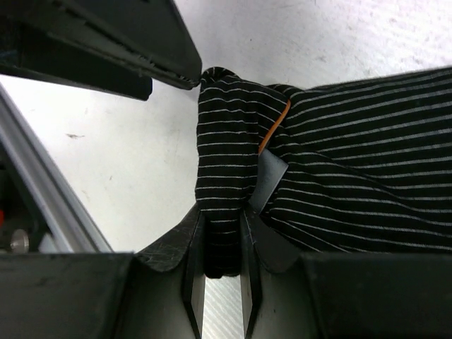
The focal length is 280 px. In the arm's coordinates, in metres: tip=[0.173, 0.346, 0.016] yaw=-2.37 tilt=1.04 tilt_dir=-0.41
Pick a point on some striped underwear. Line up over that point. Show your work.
Striped underwear: at (364, 146)
Going straight down, the gripper lands at: (234, 202)
Offset right in the image: about 0.069 m
Offset up in the image: about 0.028 m
Image right, in the arm's axes = (cos(yaw), sin(yaw)) = (cos(-2.37), sin(-2.37)) = (-0.717, -0.697)
Image up, in the arm's axes = (-sin(yaw), cos(yaw)) = (0.697, -0.717)
Move = offset right * image right + offset up * image up = 0.069 * (-0.717, -0.697) + 0.028 * (0.697, -0.717) = (-0.030, -0.068) m
Goal = tip + move = (0.173, 0.346) + (-0.030, -0.068) = (0.143, 0.278) m
Length of the move = sqrt((-0.030)^2 + (-0.068)^2) = 0.074 m
Lined up before moving (within 0.02 m)? 0.074 >= 0.02, so no
